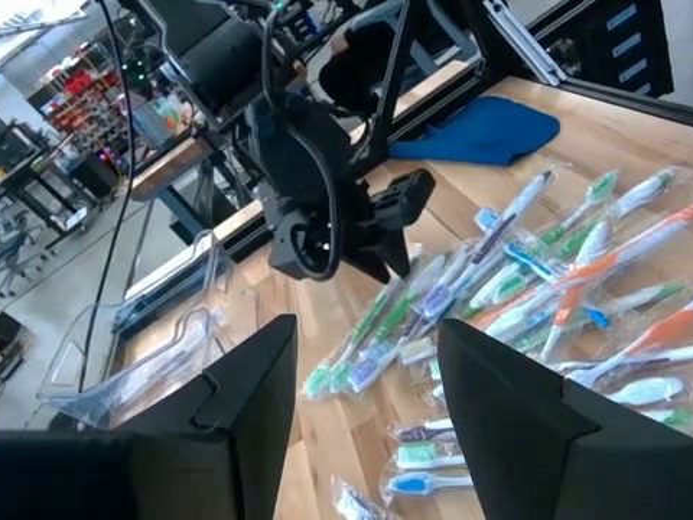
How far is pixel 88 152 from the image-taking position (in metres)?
5.323

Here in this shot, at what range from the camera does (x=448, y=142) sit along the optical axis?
2.189 feet

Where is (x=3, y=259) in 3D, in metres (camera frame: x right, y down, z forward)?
(-3.954, -0.009, 5.210)

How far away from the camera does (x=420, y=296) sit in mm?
461

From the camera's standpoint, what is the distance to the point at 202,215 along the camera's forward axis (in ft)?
6.662

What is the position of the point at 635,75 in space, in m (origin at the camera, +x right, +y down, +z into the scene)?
(0.468, -0.298, 0.766)

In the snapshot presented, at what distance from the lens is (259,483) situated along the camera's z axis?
0.224 ft

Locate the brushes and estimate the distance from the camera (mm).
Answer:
[546,289], 356 mm

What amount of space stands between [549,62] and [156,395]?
69.0 centimetres

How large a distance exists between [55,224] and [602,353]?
6270 millimetres

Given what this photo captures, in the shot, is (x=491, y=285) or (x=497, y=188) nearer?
(x=491, y=285)

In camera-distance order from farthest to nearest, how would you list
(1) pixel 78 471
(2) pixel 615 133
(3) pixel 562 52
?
(3) pixel 562 52
(2) pixel 615 133
(1) pixel 78 471

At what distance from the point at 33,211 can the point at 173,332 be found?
5.712 metres

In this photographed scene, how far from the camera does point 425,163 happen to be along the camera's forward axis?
672 millimetres

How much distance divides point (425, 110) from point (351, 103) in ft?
5.730

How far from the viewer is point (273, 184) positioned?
1.108 ft

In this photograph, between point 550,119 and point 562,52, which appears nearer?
point 550,119

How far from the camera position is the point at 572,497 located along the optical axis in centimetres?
6.0
